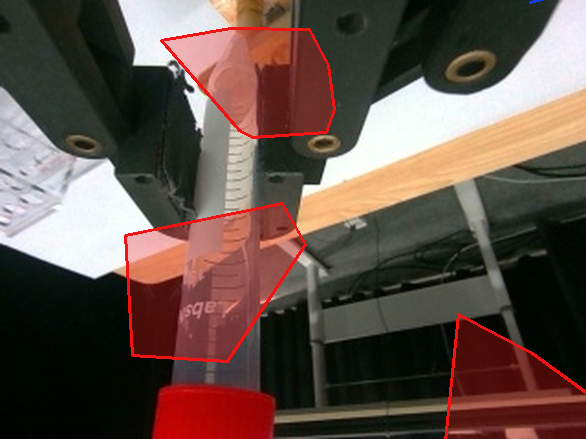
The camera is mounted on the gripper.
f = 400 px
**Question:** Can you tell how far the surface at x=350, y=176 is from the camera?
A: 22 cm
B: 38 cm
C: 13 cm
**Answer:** B

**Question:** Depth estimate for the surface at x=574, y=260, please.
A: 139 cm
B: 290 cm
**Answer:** A

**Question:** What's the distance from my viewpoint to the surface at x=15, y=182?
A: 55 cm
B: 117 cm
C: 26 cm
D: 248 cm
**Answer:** C

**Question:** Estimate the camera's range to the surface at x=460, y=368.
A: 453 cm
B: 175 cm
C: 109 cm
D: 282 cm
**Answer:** B

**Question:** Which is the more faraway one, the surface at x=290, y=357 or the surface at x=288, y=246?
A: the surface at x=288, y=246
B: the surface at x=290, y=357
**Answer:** B

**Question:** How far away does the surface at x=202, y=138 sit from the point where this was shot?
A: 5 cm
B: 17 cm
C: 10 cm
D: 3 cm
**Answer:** C

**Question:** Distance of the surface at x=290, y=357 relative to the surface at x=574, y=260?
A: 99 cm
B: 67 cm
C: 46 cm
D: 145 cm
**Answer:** D

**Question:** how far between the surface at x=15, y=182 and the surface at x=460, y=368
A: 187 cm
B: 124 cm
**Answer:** A

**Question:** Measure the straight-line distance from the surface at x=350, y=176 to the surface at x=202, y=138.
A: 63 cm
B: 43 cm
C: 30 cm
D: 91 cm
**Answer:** C

